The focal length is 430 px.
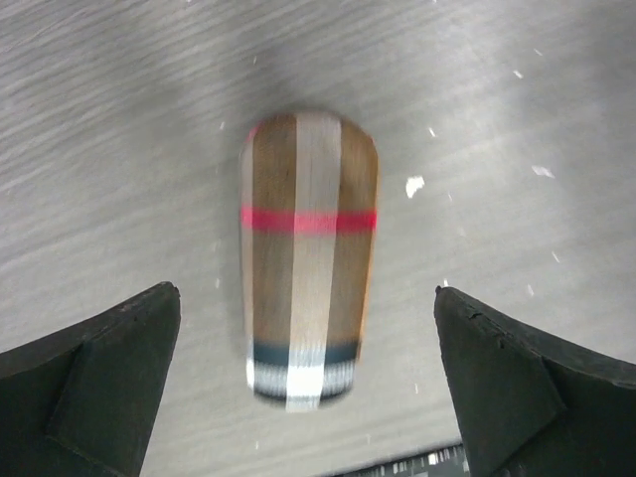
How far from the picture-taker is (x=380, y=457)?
0.302 meters

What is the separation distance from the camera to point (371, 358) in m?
0.262

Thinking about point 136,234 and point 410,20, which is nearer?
point 410,20

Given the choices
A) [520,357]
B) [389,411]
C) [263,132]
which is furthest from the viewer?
[389,411]

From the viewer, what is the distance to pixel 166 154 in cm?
20.4

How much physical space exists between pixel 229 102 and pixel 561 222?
18.0 cm

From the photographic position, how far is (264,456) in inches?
11.72

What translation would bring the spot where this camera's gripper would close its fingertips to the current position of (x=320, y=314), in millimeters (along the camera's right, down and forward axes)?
(5, 16, 49)

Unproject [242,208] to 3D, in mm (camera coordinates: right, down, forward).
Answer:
(-32, -13, 181)

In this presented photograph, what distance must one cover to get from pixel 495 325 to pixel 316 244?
9.4 centimetres

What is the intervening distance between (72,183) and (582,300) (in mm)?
285

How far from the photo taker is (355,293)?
0.200 metres

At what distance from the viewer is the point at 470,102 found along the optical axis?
19.9 cm

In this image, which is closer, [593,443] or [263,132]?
[593,443]

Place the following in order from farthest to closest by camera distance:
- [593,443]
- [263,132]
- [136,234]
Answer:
[136,234] > [263,132] > [593,443]

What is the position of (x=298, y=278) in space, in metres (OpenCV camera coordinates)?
(-0.009, 0.018, 0.189)

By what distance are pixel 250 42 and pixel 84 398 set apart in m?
0.154

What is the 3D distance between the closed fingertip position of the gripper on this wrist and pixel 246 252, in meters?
0.049

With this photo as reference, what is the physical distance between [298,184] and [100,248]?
0.121 meters

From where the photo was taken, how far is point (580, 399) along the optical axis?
68 mm

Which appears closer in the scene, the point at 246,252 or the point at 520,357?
the point at 520,357

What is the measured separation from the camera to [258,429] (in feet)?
0.938

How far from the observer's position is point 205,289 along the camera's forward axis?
0.778ft

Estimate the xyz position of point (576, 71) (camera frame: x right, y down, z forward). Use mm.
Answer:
(117, -76, 194)

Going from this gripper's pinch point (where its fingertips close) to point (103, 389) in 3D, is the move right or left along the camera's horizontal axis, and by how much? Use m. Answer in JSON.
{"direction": "left", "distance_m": 0.043}

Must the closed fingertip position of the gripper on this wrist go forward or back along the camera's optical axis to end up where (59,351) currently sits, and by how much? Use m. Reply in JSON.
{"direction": "back", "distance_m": 0.065}

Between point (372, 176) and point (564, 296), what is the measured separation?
0.148 m
